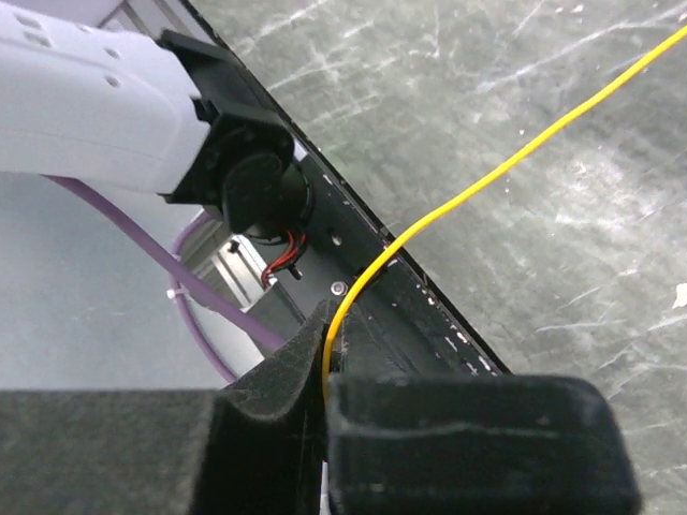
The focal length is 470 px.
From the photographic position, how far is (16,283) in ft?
1.471

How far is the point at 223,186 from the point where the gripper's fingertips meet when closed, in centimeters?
12.7

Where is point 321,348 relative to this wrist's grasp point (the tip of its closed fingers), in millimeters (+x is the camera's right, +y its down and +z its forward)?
(-3, 2, -49)

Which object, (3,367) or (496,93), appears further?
(3,367)

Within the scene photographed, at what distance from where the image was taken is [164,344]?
38.4 centimetres

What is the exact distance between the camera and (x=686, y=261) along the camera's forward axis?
0.281 metres

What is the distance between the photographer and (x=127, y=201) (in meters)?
0.427

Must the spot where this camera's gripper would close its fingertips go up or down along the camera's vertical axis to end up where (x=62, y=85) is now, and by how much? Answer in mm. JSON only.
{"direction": "up", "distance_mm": 82}

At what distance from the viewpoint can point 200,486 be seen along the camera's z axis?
0.031m

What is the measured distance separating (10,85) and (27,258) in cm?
34.7

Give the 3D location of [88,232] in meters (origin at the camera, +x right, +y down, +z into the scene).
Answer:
(-0.234, -0.023, 0.433)

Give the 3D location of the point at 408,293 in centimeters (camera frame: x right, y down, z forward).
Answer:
(4.6, 2.6, 33.1)

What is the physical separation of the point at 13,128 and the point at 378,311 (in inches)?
9.26

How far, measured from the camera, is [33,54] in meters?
0.169

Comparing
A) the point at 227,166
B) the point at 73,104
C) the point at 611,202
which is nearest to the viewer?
the point at 73,104

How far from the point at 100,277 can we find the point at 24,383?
119 millimetres

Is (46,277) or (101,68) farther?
(46,277)

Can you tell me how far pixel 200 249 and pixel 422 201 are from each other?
0.614 ft

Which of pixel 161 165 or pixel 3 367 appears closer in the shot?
pixel 161 165

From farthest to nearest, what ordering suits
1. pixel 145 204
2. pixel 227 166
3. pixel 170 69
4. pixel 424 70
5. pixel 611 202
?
pixel 145 204, pixel 424 70, pixel 611 202, pixel 227 166, pixel 170 69

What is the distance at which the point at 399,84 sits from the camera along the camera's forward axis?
36.6cm

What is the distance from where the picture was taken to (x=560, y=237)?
1.006ft

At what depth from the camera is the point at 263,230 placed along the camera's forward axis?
32.9 centimetres

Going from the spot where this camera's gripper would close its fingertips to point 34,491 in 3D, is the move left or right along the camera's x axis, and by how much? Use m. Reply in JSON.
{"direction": "left", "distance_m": 0.018}

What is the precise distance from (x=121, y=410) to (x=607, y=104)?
362 millimetres

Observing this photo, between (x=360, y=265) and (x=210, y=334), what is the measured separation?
0.132 m

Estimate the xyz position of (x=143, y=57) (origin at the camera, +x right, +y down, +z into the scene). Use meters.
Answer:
(-0.091, -0.091, 0.212)
